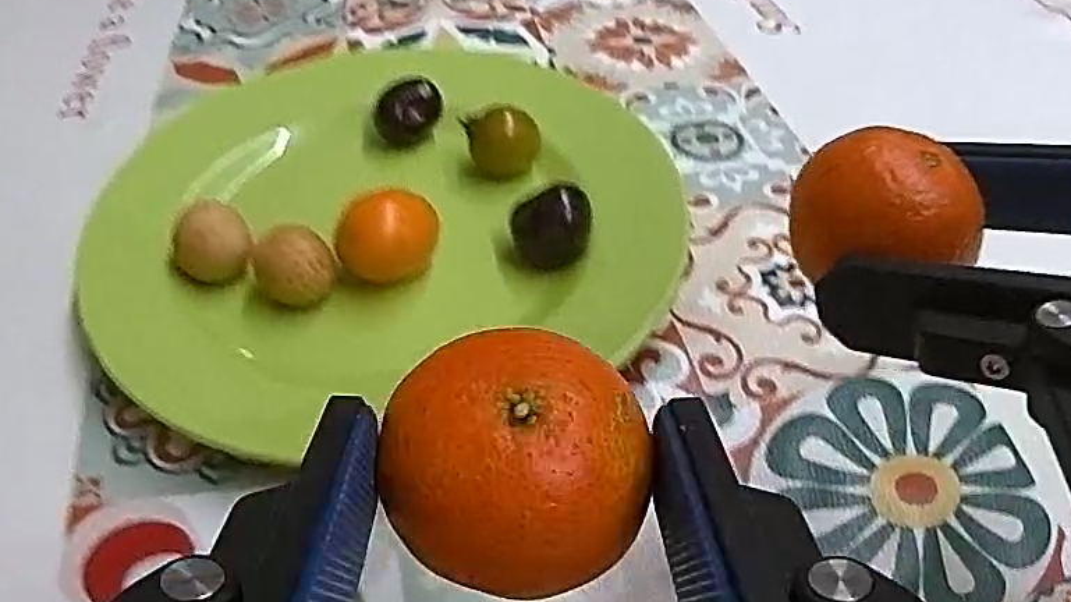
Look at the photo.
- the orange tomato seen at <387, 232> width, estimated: 1.3 inches.
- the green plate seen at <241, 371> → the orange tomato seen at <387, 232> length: 2.6 inches.
